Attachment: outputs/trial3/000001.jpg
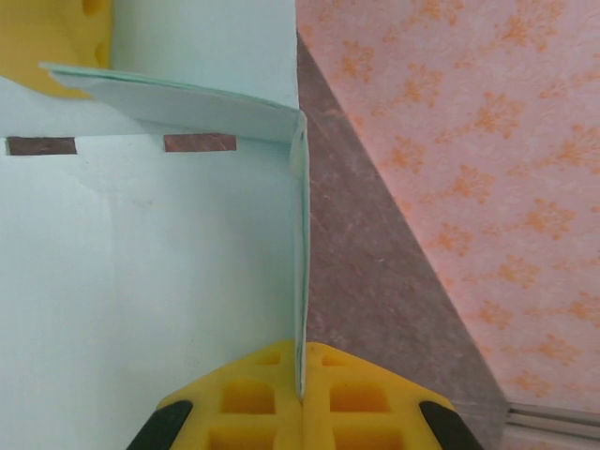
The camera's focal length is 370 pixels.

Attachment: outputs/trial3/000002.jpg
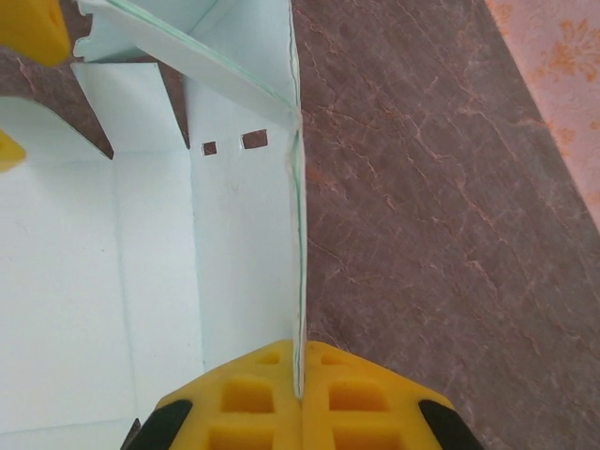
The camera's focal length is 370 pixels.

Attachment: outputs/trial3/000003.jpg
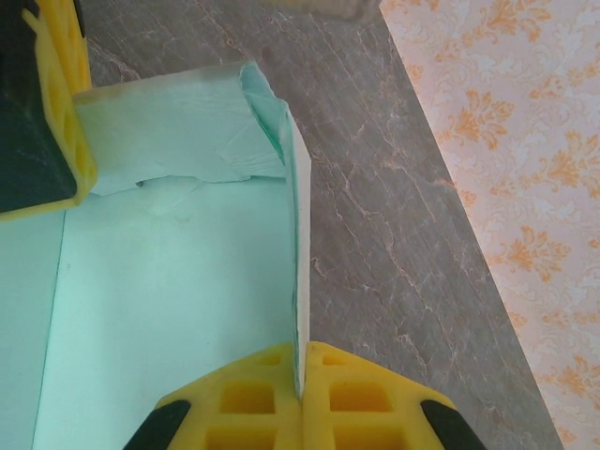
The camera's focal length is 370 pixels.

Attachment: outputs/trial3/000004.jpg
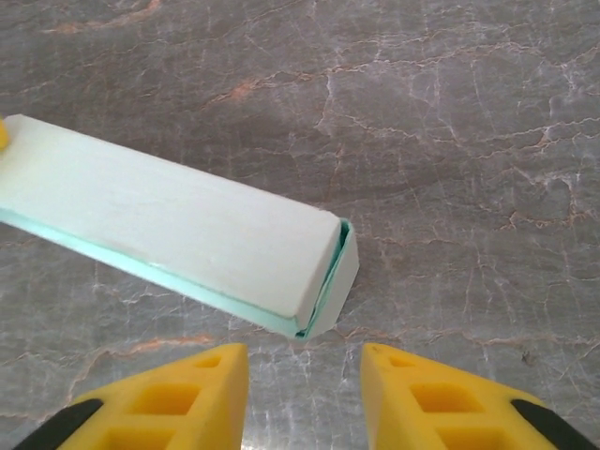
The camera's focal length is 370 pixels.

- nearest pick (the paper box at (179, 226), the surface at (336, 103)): the paper box at (179, 226)
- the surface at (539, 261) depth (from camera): 20cm
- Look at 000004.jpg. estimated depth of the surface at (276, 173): 24cm
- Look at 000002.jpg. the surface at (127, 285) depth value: 20cm
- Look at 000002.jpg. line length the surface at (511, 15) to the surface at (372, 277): 31cm
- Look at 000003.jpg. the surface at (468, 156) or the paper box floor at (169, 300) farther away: the surface at (468, 156)
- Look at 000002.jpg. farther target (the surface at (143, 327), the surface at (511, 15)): the surface at (511, 15)
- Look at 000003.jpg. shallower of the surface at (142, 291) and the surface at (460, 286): the surface at (142, 291)
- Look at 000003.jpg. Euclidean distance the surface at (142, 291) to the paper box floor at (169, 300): 1cm
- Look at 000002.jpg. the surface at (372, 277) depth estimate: 28cm
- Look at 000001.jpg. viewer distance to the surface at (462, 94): 43cm
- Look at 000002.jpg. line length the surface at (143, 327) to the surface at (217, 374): 14cm
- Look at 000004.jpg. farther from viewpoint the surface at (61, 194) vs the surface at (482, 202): the surface at (482, 202)
